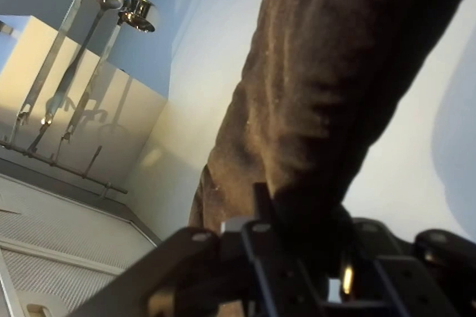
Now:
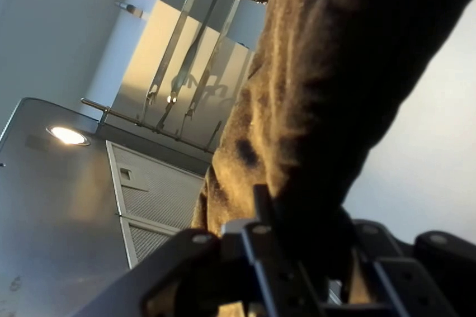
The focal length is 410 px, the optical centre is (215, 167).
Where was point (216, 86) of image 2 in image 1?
[95, 111]
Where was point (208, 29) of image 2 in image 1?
[87, 52]
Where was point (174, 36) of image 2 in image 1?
[50, 55]
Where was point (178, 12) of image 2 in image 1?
[55, 31]
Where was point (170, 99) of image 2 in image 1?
[44, 121]
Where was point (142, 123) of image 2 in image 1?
[11, 146]
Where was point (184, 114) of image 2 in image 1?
[61, 138]
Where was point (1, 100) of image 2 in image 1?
out of view
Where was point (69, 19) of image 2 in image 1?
out of view
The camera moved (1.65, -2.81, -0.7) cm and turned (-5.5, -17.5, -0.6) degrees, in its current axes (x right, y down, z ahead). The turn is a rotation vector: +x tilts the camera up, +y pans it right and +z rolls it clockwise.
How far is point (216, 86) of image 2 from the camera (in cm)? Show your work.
In image 1: (95, 111)
Lens distortion: small
Without the rotation = (95, 111) rotated by (5.5, 17.5, 0.6) degrees = (223, 72)
Shift in y = 72 - 86 = -14 px
Pixels from centre = 72 - 167 = -95 px
Depth = (focal length * move down - pixels from centre * move ahead) / shift = (410 * (-2.81) - (-95) * (-0.7)) / (-14) = (-1152.1 - 66.5) / (-14) = -1218.6 / (-14) = 87.0 cm
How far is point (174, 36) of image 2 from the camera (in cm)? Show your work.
In image 1: (50, 55)
Lens distortion: small
Without the rotation = (50, 55) rotated by (5.5, 17.5, 0.6) degrees = (182, 20)
Shift in y = 20 - 36 = -16 px
Pixels from centre = 20 - 167 = -147 px
Depth = (focal length * move down - pixels from centre * move ahead) / shift = (410 * (-2.81) - (-147) * (-0.7)) / (-16) = (-1152.1 - 102.9) / (-16) = -1255 / (-16) = 78.4 cm
